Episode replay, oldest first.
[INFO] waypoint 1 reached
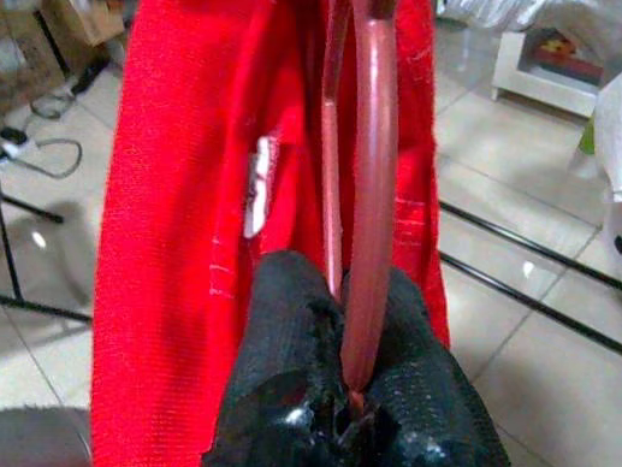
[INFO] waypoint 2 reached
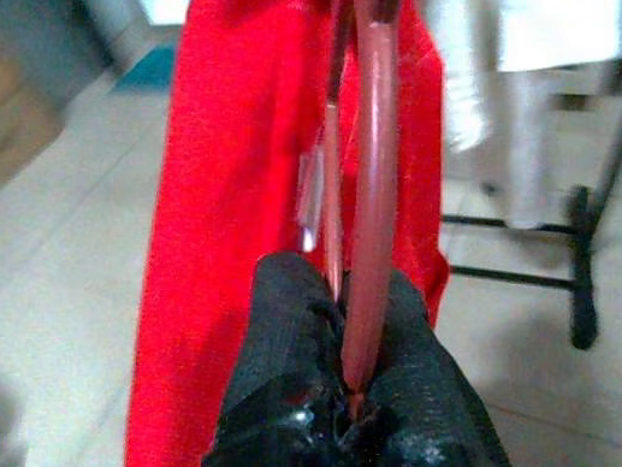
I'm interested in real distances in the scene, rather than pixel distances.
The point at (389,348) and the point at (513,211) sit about 74.7cm from each other.
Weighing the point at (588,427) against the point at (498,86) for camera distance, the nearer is the point at (498,86).
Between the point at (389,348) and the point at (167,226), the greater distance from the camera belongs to the point at (167,226).
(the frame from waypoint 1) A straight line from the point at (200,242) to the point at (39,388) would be 105.9cm long.
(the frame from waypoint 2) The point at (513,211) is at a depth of 74.9cm.
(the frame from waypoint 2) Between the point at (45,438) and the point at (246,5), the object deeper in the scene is the point at (45,438).
